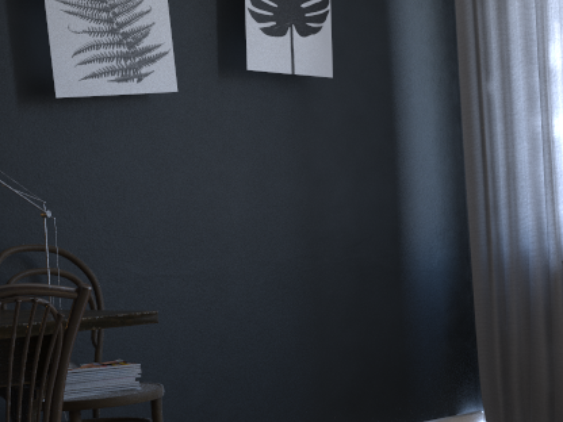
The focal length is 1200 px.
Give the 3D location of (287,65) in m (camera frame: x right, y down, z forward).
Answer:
(0.03, -0.55, 4.62)

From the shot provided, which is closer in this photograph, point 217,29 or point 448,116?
point 217,29

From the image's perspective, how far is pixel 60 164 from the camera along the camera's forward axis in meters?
4.18

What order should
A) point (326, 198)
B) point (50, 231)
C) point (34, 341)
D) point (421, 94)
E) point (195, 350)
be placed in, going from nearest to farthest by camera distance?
point (34, 341) < point (50, 231) < point (195, 350) < point (326, 198) < point (421, 94)

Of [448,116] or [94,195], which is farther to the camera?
[448,116]

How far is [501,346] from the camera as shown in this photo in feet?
16.1

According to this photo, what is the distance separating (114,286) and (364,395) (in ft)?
3.98

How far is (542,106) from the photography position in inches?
184

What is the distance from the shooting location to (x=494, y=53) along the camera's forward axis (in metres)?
4.87

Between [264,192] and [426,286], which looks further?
[426,286]

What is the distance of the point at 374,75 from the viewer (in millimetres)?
5015

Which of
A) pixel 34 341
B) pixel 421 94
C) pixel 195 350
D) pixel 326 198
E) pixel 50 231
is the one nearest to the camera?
pixel 34 341

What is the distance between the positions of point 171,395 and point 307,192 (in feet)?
3.23

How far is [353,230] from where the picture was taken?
4.90 metres

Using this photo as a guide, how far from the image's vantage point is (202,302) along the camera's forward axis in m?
4.47

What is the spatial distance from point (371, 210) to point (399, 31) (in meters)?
0.78

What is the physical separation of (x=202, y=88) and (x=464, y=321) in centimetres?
161

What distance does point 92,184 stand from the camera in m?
4.25

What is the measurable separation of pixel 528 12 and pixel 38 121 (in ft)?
6.41

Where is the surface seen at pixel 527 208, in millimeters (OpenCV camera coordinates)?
(994, -10, 4800)

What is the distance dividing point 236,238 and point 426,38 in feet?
4.36

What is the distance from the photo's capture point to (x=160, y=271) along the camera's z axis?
4.38 meters

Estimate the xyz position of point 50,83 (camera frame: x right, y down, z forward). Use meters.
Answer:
(-0.77, -0.43, 4.18)
